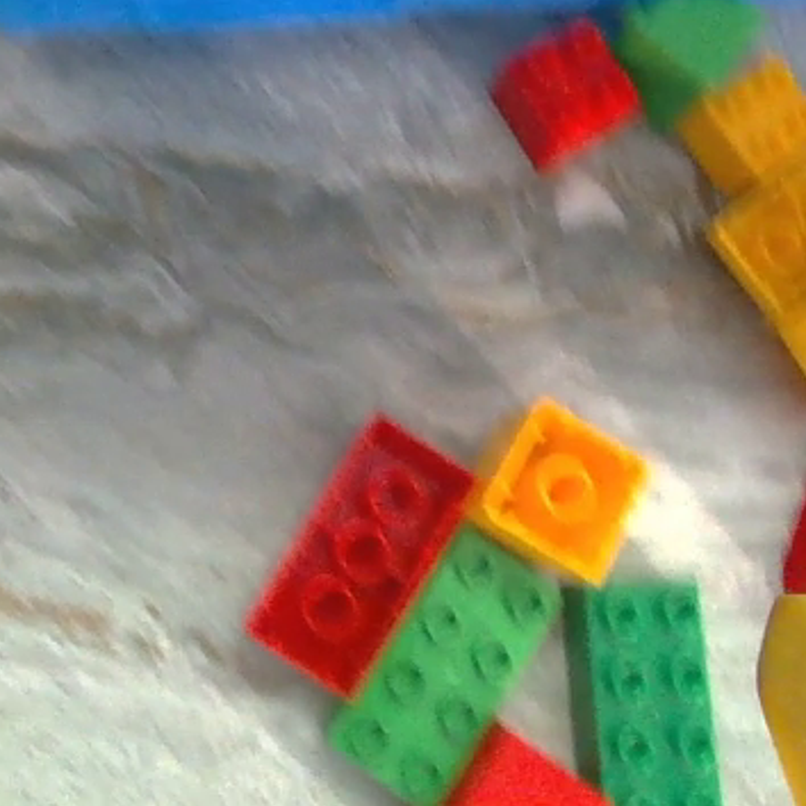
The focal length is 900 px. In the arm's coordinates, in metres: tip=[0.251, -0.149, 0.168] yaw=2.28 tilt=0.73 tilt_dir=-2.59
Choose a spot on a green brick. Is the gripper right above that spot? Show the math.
Green brick: at (449, 668)
Going straight down, the gripper lands at: (276, 601)
Error right in the image ≈ 0.044 m
Error up in the image ≈ -0.017 m
Image right, in the arm's axes = (cos(yaw), sin(yaw)) = (cos(2.28), sin(2.28)) = (-0.651, 0.759)
Image up, in the arm's axes = (-sin(yaw), cos(yaw)) = (-0.759, -0.651)
Move = error right · image right + error up · image up = 0.044 · (-0.651, 0.759) + (-0.017) · (-0.759, -0.651) = (-0.016, 0.044) m
New position = tip + move = (0.251, -0.149) + (-0.016, 0.044) = (0.235, -0.105) m
Length of the move = √((-0.016)² + 0.044²) = 0.047 m
Lined up (within 0.02 m)? 0.047 ≥ 0.02, so no
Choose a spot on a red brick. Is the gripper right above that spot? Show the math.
Red brick: at (358, 554)
Going straight down, the gripper lands at: (276, 601)
Error right in the image ≈ 0.021 m
Error up in the image ≈ 0.011 m
Image right, in the arm's axes = (cos(yaw), sin(yaw)) = (cos(2.28), sin(2.28)) = (-0.651, 0.759)
Image up, in the arm's axes = (-sin(yaw), cos(yaw)) = (-0.759, -0.651)
Move = error right · image right + error up · image up = 0.021 · (-0.651, 0.759) + 0.011 · (-0.759, -0.651) = (-0.022, 0.009) m
New position = tip + move = (0.251, -0.149) + (-0.022, 0.009) = (0.229, -0.140) m
Length of the move = √((-0.022)² + 0.009²) = 0.024 m
Lined up (within 0.02 m)? 0.024 ≥ 0.02, so no
